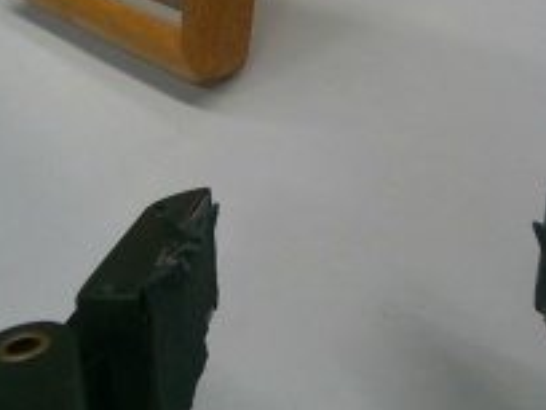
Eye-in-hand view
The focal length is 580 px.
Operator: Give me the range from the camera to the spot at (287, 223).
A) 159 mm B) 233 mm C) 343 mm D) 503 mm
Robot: A)
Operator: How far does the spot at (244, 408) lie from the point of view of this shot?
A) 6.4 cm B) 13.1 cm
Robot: B)
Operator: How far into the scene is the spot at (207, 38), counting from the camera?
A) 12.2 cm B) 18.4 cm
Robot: B)
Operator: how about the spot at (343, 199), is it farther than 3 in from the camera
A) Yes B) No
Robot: A)
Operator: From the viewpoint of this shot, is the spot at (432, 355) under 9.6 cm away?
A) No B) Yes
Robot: A)
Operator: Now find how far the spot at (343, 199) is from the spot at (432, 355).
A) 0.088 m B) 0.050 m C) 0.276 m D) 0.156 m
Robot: B)
